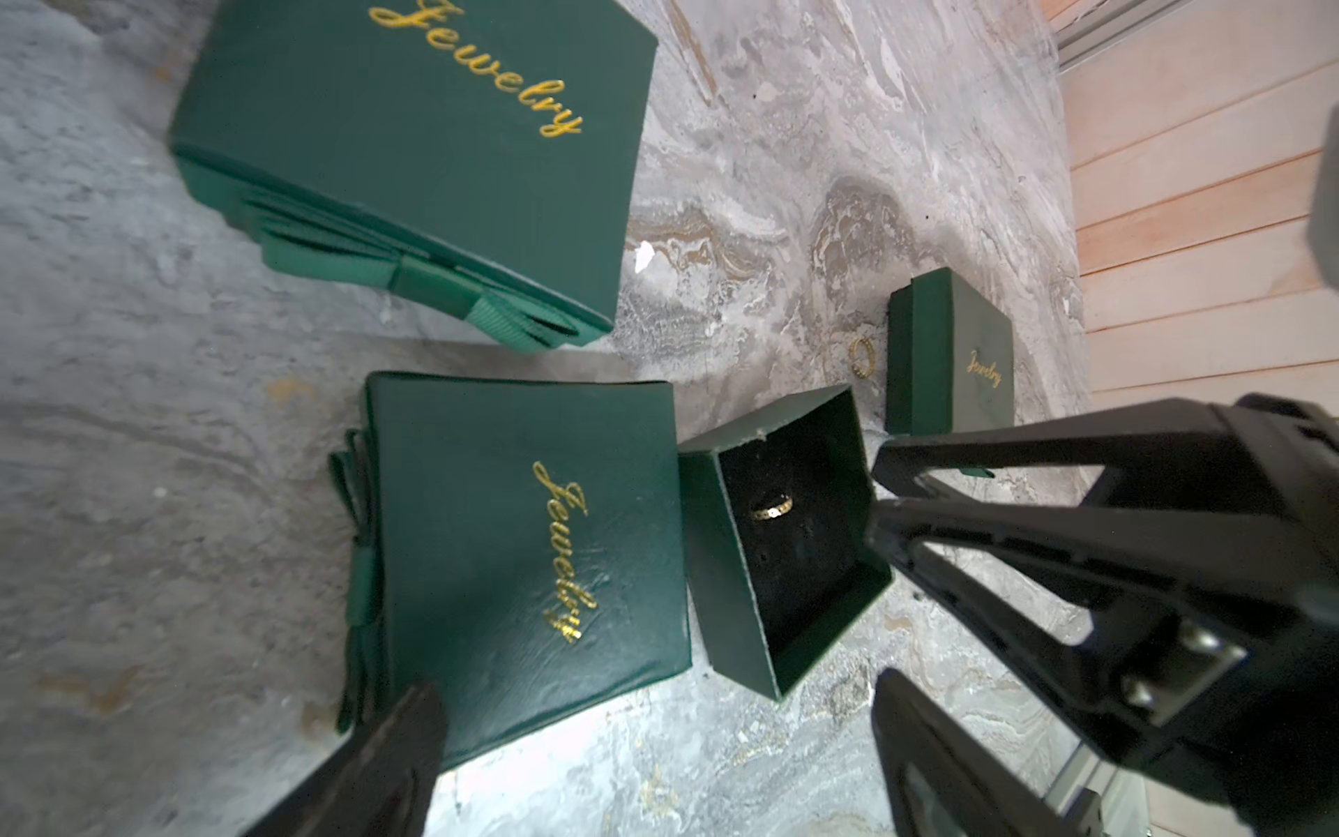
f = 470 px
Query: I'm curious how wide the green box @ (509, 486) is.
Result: Roughly 84 mm.
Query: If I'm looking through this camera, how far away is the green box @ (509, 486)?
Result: It's roughly 115 mm from the lens.
